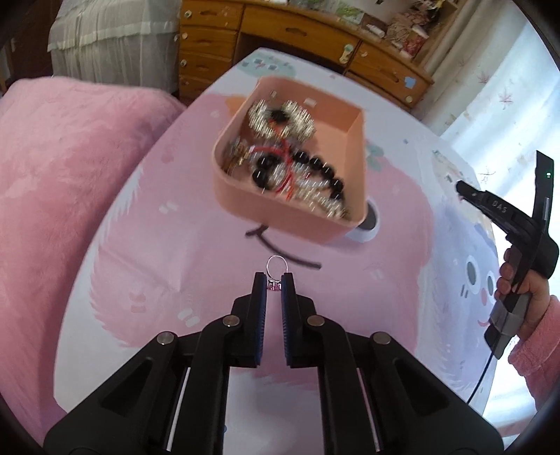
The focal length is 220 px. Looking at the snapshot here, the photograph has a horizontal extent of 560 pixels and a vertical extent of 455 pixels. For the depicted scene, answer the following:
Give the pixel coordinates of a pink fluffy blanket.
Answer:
(53, 196)

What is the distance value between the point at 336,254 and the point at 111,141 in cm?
48.5

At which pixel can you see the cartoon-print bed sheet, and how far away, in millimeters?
(182,252), 160 millimeters

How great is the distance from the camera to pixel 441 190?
0.294 metres

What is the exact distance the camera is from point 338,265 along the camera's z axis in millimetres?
187

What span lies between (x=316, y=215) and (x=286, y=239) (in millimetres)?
45

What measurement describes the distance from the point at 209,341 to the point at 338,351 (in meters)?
0.046

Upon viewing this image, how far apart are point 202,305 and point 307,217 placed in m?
0.103

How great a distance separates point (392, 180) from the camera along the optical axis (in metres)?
0.260

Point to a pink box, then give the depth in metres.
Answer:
(308, 217), 0.157 metres

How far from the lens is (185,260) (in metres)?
0.158

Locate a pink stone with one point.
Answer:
(277, 270)

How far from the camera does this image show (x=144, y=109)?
39.2 centimetres

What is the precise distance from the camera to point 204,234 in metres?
0.171

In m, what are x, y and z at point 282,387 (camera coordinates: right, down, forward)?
(0.006, 0.132, 0.130)

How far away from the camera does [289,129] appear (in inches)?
8.00

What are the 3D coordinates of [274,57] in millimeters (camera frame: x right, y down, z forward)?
(-1, -336, 353)

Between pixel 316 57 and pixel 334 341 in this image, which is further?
pixel 316 57

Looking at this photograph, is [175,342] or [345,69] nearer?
[175,342]

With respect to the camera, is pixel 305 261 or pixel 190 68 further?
pixel 190 68

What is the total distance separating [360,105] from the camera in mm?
333
